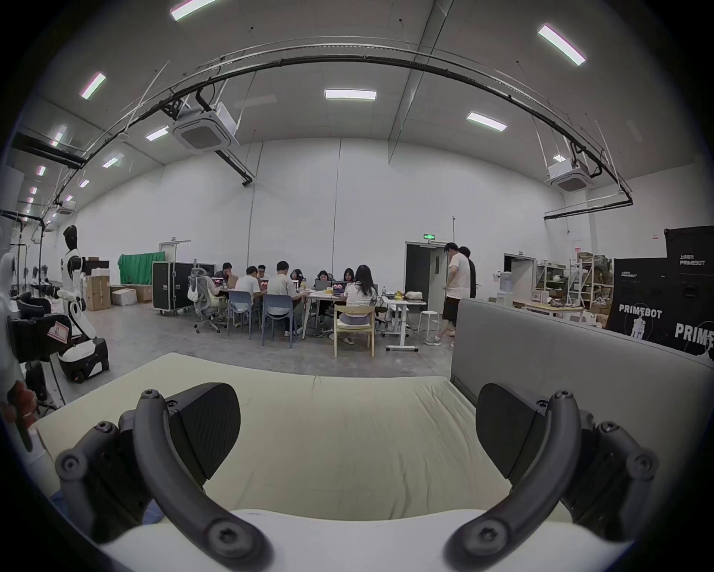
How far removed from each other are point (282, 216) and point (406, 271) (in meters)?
4.14

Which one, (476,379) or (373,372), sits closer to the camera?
(476,379)

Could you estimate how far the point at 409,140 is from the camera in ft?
17.96

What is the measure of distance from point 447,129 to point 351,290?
218.96 inches

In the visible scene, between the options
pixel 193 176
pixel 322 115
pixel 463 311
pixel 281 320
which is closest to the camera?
pixel 463 311

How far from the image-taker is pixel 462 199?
5.91 meters

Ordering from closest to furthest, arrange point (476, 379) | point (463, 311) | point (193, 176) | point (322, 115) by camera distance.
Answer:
point (476, 379), point (463, 311), point (322, 115), point (193, 176)

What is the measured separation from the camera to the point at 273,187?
5.57 meters

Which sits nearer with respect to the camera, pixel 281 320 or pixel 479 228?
pixel 281 320

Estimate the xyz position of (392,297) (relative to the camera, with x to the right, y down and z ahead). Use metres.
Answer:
(0.588, 0.178, 3.484)

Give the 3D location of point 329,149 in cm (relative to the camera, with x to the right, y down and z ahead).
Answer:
(-82.6, -416.9, 558.8)

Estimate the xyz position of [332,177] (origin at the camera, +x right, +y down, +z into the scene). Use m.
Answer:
(-0.713, -3.171, 5.652)

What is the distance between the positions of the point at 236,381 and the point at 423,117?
6454 mm

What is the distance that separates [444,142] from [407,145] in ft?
4.03

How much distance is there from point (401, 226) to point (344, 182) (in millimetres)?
2086

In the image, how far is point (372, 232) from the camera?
5825mm

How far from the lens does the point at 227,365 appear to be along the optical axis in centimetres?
116.6

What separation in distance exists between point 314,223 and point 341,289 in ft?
9.87

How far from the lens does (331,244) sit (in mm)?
5776

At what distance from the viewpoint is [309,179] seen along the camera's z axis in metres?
5.62

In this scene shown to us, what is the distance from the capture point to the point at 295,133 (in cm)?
524.1

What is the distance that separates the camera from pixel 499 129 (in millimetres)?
3890
